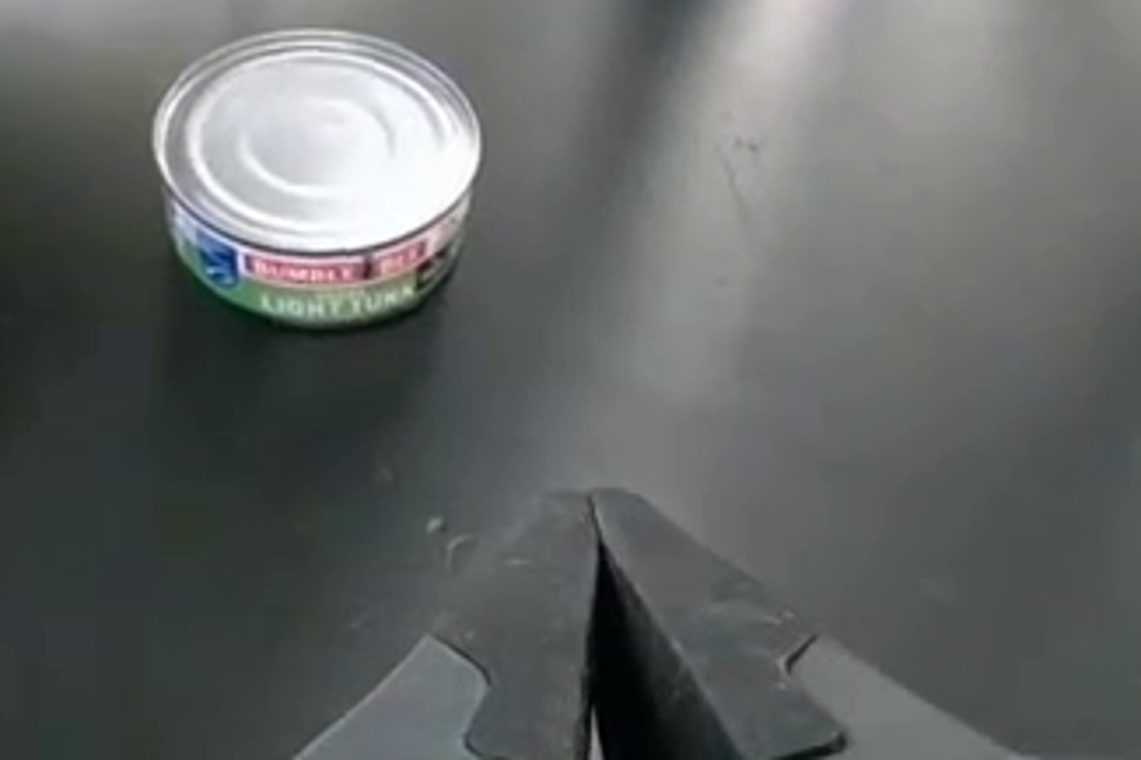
The real width of the single silver-topped tin @ [313, 152] is roughly 0.079 m.
The depth of the single silver-topped tin @ [313, 152] is 0.299 m.
